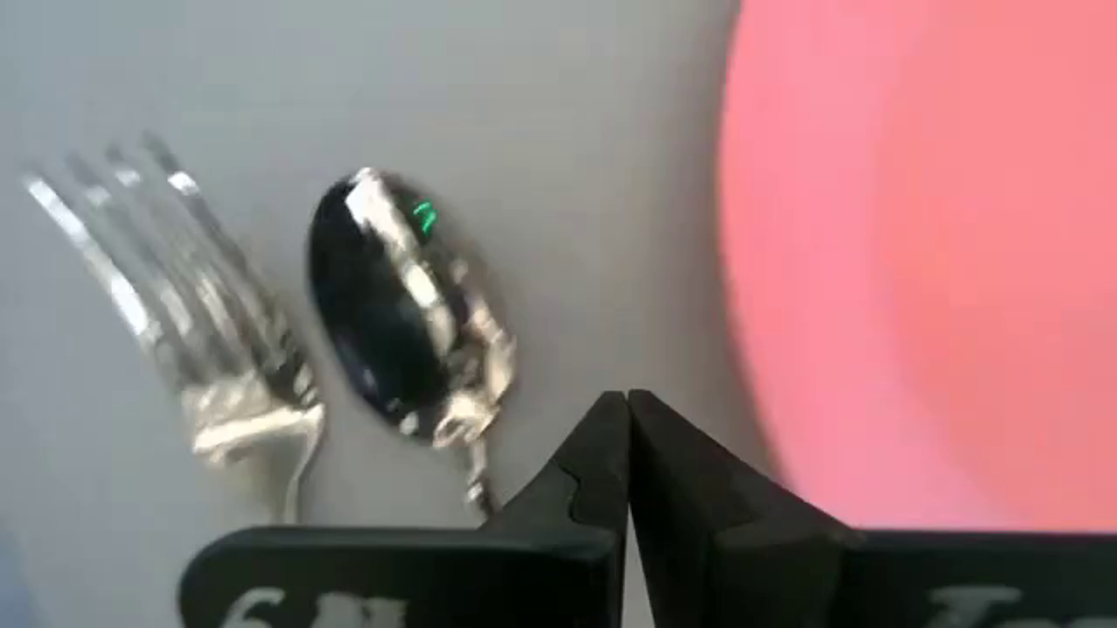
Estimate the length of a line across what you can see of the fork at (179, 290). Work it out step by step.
True size: about 7.6 cm
Edge pixels: (99, 164), (301, 481)
Size in the image = sqrt((301 - 99)^2 + (481 - 164)^2) = 376 px
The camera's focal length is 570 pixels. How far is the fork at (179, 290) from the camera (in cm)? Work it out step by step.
Distance from the camera = focal length * true size / size in the image = 570 * 7.6 / 376 = 11.5 cm
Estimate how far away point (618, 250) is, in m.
0.120
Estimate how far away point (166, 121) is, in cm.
11.5
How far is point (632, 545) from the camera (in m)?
0.117
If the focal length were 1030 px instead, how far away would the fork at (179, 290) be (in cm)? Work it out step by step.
Distance from the camera = focal length * true size / size in the image = 1030 * 7.6 / 376 = 20.8 cm
